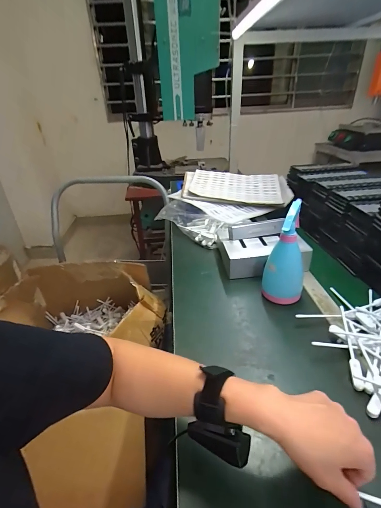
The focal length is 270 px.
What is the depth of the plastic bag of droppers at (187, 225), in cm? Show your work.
Edges: (160, 210), (217, 242)
Physical size ~ 21.1 cm
Size in pixels = sqrt((217 - 160)**2 + (242 - 210)**2) = 65 px
Depth = focal length * physical size / size in pixels = 270 * 21.1 / 65 = 87.6 cm
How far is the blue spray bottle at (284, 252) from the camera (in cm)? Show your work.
Edges: (292, 202), (291, 304)
Physical size ~ 21.0 cm
Size in pixels = sqrt((292 - 291)**2 + (304 - 202)**2) = 102 px
Depth = focal length * physical size / size in pixels = 270 * 21.0 / 102 = 55.6 cm
